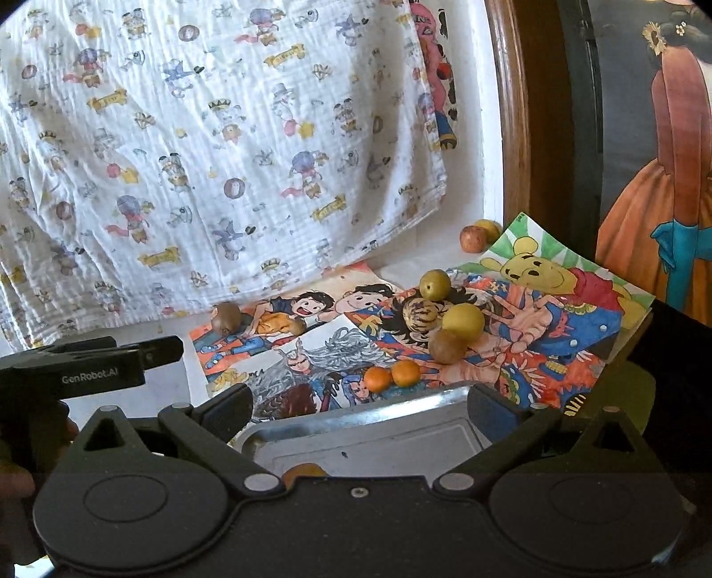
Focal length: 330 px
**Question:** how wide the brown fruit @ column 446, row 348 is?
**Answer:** 2.0 in.

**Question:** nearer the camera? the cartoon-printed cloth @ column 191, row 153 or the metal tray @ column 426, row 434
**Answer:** The metal tray.

